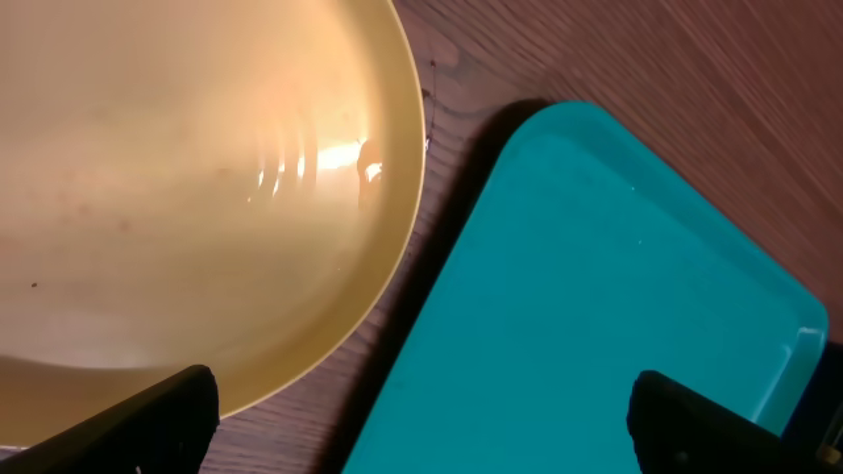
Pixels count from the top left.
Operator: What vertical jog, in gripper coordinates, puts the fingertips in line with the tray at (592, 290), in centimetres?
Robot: down: 7.1 centimetres
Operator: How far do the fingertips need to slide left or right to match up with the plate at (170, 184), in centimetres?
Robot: left: 8.8 centimetres
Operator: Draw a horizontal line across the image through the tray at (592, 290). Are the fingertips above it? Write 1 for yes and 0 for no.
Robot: 0
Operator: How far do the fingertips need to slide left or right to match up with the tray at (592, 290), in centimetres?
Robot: right: 10.3 centimetres
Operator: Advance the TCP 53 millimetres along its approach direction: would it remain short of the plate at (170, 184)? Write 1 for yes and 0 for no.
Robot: 1
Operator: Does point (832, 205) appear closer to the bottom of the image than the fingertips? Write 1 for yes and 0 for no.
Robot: 0
